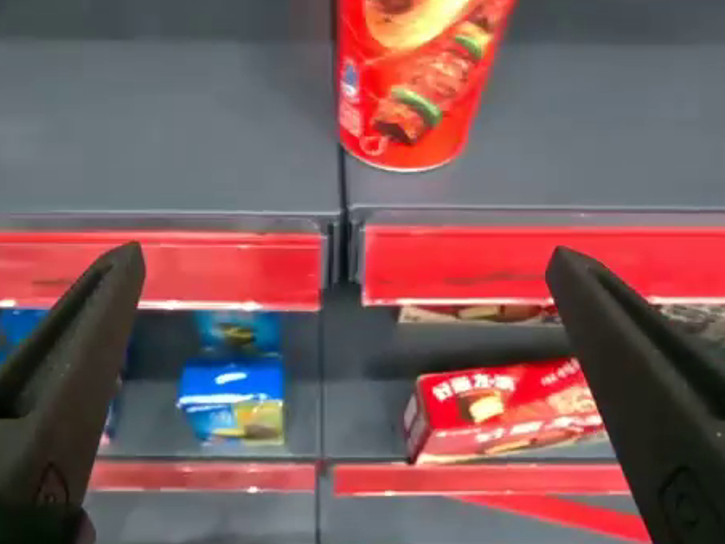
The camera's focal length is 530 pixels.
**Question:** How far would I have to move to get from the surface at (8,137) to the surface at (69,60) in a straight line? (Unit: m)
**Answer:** 0.06

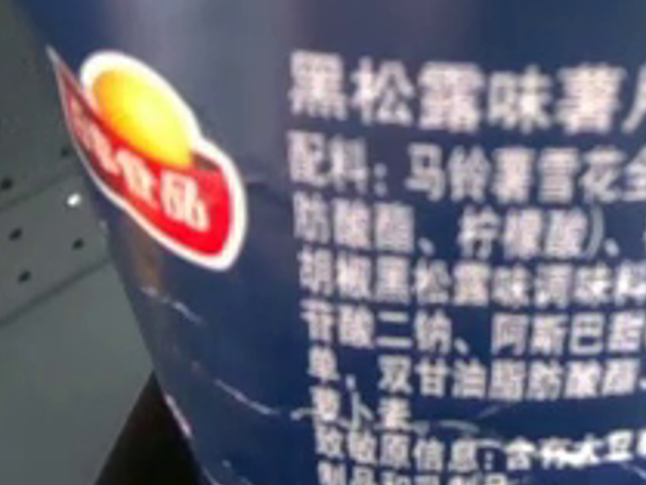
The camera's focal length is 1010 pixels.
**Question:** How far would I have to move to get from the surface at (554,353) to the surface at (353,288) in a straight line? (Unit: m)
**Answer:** 0.01

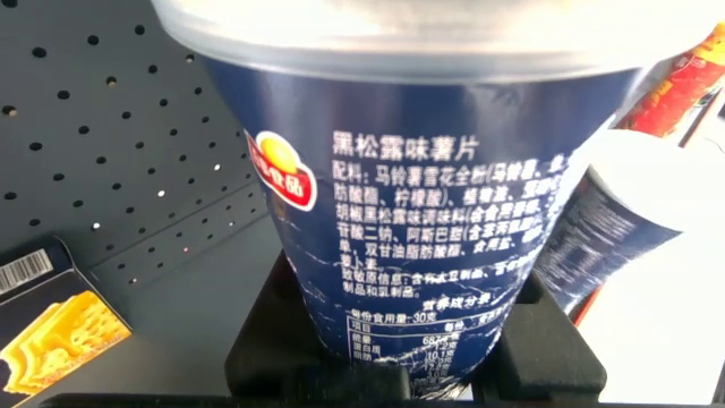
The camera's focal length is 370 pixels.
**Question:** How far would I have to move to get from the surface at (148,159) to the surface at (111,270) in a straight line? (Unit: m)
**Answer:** 0.10

